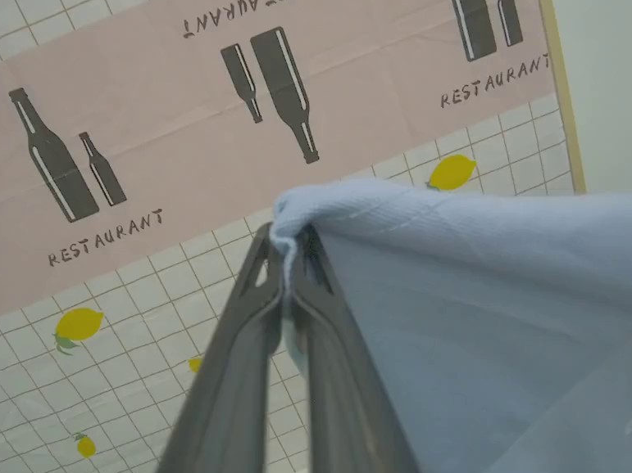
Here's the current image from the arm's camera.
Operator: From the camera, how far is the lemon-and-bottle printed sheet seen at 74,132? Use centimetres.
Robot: Roughly 47 cm
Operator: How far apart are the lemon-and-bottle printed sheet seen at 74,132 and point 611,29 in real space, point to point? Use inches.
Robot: Roughly 30 in
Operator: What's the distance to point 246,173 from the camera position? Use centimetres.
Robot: Roughly 53 cm
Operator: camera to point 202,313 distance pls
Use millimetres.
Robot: Roughly 586 mm
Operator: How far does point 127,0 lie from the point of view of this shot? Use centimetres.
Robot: Roughly 43 cm
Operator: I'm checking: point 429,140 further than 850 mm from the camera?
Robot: No
